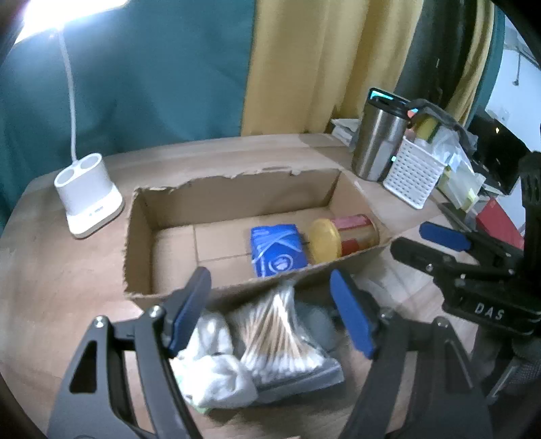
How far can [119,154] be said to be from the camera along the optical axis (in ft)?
1.167

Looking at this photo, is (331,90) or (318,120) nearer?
(331,90)

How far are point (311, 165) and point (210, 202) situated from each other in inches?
9.49

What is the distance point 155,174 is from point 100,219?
13.5 centimetres

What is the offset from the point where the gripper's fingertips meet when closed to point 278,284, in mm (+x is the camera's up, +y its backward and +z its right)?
(-17, -26, 6)

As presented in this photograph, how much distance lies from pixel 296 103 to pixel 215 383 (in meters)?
0.498

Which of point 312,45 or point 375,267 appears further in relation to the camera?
point 312,45

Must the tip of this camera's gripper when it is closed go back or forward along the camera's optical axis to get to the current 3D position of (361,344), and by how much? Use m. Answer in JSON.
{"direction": "back", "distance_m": 0.064}

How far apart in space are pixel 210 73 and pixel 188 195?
270mm

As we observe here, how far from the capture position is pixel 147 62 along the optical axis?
0.241 m

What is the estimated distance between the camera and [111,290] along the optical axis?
17.1 cm

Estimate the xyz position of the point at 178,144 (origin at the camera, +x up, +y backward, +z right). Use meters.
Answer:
(0.164, -0.406, -0.203)

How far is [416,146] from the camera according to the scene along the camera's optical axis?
28.1 cm

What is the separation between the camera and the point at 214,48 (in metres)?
0.273

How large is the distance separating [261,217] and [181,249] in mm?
110

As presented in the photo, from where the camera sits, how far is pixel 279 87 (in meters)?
0.376

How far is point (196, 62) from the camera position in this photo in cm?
28.4

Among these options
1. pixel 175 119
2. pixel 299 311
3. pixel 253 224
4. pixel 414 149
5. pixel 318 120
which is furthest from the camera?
pixel 318 120

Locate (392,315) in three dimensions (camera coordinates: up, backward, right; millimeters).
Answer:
(-41, -69, 51)

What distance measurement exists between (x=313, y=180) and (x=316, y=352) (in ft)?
0.660

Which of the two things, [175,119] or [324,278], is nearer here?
[324,278]

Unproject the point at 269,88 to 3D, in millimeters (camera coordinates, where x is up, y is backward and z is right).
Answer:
(271, -373, -2)

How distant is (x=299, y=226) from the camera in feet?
0.891

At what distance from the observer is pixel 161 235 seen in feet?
0.742

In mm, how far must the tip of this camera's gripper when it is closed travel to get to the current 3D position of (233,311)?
64

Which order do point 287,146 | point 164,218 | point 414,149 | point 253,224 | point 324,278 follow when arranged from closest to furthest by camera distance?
point 324,278 → point 164,218 → point 253,224 → point 414,149 → point 287,146

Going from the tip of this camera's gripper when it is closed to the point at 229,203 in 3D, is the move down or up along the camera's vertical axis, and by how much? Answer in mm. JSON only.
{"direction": "up", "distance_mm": 52}
